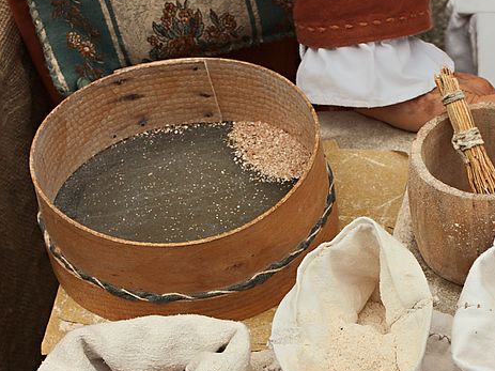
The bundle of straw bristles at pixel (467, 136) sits 1.19 meters from the camera.
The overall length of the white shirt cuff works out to 0.15 meters.
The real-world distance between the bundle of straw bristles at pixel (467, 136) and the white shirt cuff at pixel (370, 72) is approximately 0.22 meters.
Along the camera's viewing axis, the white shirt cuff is 1.37 meters out.
